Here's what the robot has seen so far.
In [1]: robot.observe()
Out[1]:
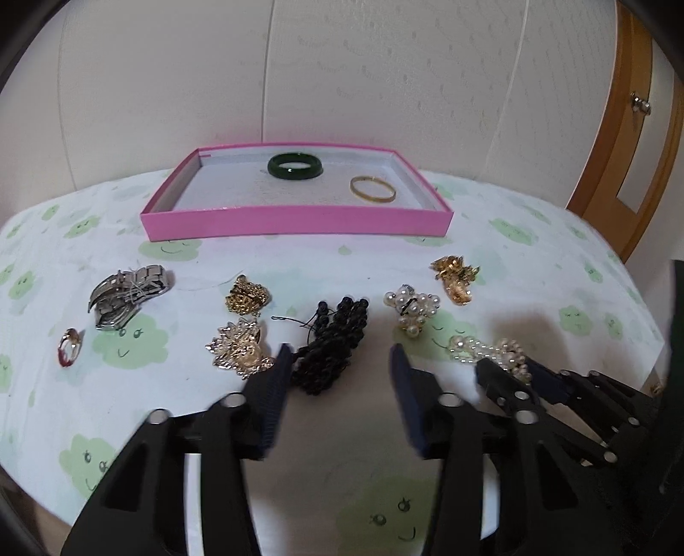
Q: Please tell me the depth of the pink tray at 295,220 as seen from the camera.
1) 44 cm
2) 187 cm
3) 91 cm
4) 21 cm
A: 4
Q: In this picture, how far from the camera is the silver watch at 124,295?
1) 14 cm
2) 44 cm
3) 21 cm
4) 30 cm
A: 1
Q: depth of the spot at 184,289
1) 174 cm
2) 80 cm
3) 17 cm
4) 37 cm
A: 3
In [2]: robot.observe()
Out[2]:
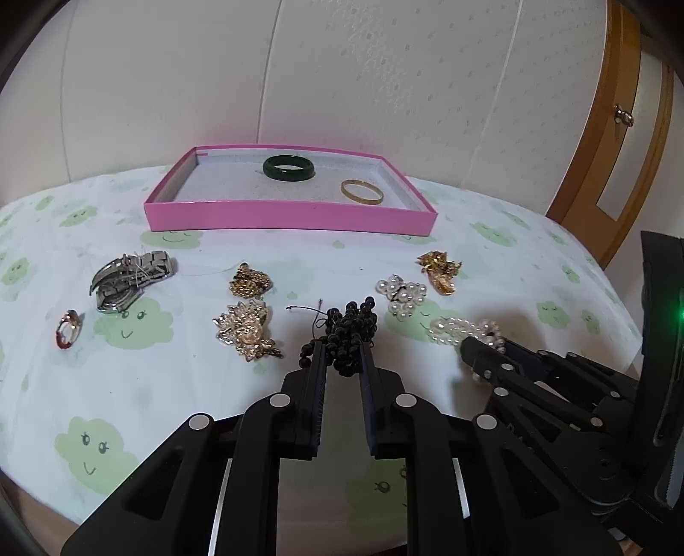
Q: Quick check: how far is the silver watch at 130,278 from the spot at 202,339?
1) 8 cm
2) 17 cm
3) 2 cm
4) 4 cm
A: 1
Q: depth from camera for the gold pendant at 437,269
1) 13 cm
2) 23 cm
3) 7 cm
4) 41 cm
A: 2
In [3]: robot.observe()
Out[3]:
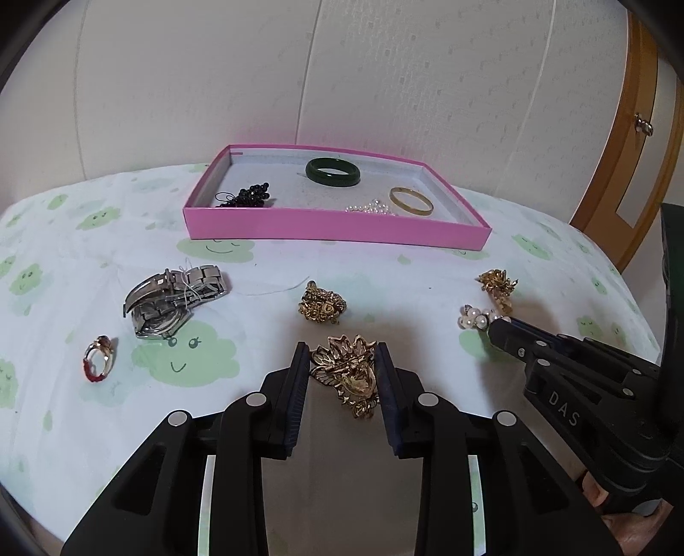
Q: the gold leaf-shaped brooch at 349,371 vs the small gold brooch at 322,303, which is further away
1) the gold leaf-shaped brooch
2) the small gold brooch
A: 2
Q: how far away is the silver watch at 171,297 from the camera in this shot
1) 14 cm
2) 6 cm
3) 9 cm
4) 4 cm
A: 1
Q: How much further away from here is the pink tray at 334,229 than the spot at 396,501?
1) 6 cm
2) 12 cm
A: 2
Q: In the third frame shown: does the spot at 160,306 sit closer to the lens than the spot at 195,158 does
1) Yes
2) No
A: 1
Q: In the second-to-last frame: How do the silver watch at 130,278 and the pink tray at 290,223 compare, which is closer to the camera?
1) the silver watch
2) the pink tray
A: 1
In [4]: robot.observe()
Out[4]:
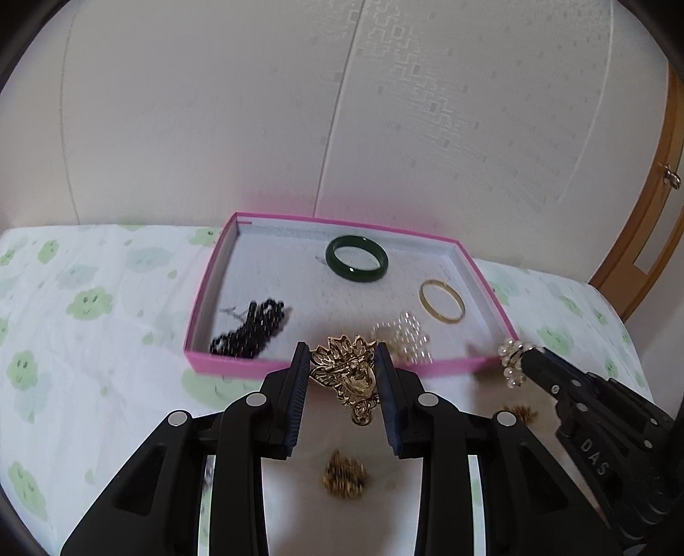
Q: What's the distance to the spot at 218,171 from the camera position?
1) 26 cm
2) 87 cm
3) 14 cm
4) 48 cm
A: 1
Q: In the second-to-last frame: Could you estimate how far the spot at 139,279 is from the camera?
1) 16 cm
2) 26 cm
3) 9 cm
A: 1
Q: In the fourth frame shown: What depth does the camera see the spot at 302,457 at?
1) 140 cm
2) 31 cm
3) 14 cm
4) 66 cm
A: 3
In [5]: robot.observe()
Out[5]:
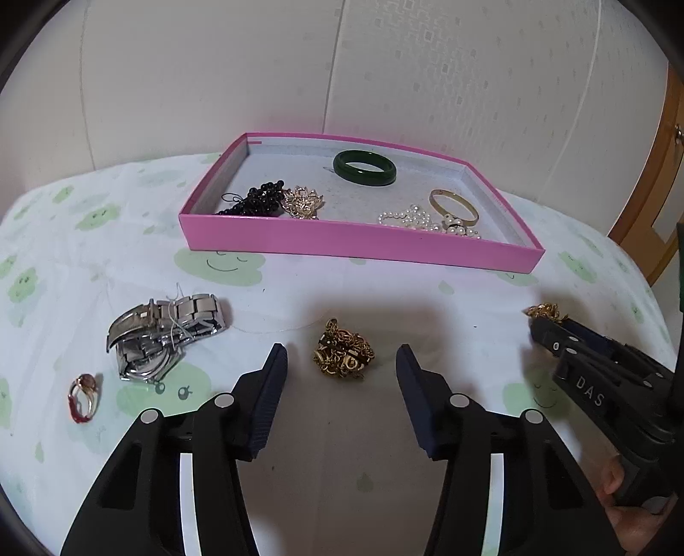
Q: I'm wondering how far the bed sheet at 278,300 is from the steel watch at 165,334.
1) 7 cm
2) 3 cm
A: 1
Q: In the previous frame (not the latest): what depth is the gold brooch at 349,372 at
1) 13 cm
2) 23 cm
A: 1
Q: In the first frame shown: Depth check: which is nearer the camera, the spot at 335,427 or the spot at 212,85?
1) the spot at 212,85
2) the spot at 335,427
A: 2
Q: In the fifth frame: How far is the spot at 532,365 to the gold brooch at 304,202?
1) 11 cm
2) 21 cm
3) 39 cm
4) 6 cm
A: 2
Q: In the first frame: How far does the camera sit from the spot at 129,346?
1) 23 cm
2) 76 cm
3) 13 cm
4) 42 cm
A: 3
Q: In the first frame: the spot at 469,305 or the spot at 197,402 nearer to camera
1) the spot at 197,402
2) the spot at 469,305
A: 1
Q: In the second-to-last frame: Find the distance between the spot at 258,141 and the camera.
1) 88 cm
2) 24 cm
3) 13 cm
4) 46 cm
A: 2
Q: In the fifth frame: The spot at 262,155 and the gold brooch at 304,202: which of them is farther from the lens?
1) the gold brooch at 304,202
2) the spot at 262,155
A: 2
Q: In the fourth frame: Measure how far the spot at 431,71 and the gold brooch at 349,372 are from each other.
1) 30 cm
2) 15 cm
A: 1
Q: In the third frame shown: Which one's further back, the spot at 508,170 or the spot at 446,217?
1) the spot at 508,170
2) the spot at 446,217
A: 1
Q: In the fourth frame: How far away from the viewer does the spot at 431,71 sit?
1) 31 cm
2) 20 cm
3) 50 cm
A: 2
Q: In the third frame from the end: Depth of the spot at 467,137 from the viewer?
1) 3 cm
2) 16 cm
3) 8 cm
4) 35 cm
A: 4
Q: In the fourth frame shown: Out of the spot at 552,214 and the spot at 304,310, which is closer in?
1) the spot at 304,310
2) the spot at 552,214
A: 1
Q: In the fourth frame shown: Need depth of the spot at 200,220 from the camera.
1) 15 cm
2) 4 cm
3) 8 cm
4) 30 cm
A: 4
